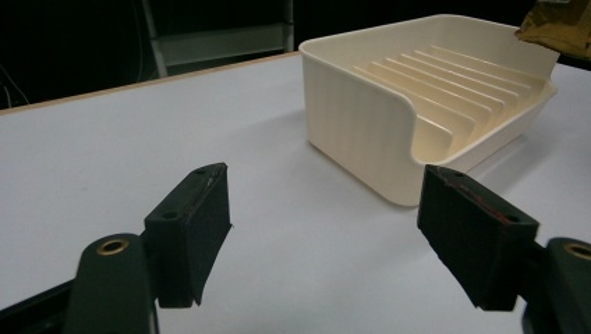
[request] How far does the gold foil packet located at (x=555, y=28) lie from the point of view of this shot, in cm?
[reply] 24.1
[request] I'd like the distance from the camera to the cream tray located at (x=356, y=118). Report lengths in cm.
[reply] 22.4
[request] farther from camera: pixel (x=308, y=92) than pixel (x=370, y=50)?
[reply] Nope
[request] How far does pixel (x=36, y=149) lie from the point of view of this shot, in cm?
[reply] 28.4
[request] Relative to the camera, is pixel (x=392, y=50) farther off than pixel (x=151, y=203)?
[reply] Yep
[request] Determine whether pixel (x=36, y=155) is located at a distance greater than 10 centimeters from the camera.
[reply] Yep
